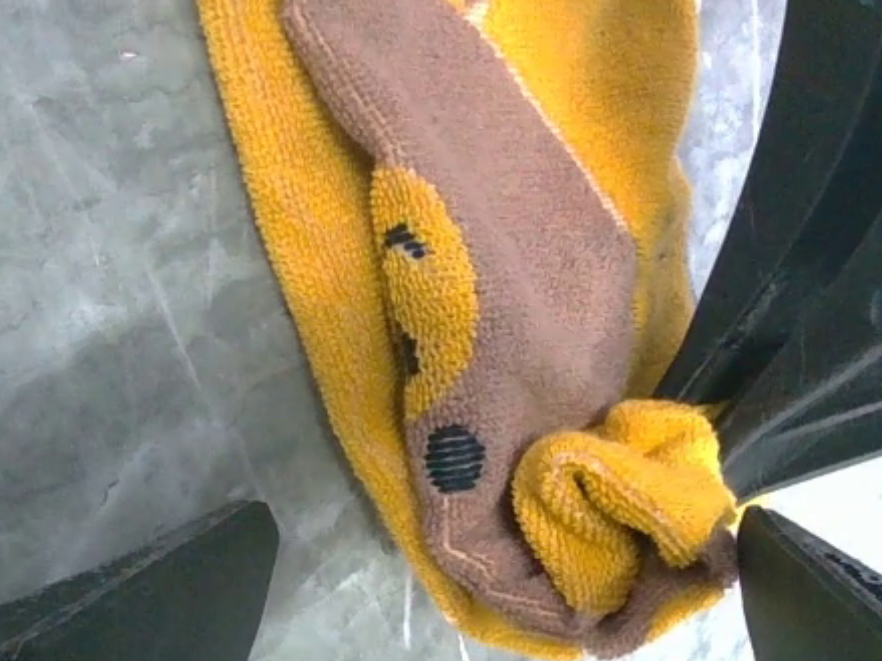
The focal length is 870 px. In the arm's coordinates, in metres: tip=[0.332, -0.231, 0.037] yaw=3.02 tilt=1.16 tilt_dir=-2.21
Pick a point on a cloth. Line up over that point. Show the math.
Cloth: pixel (455, 71)
Spot straight below the gripper: (480, 523)
Error right in the picture ≈ 0.002 m
Error up in the picture ≈ 0.085 m
Picture right, in the arm's axes = (cos(yaw), sin(yaw)) = (cos(3.02), sin(3.02)) = (-0.993, 0.121)
Picture up, in the arm's axes = (-sin(yaw), cos(yaw)) = (-0.121, -0.993)
Move = error right × picture right + error up × picture up = 0.002 × (-0.993, 0.121) + 0.085 × (-0.121, -0.993) = (-0.012, -0.084) m
Target = tip + move = (0.332, -0.231) + (-0.012, -0.084) = (0.320, -0.315) m
Distance to move = √((-0.012)² + (-0.084)²) = 0.085 m
Lined up already (within 0.02 m)? 0.085 ≥ 0.02, so no
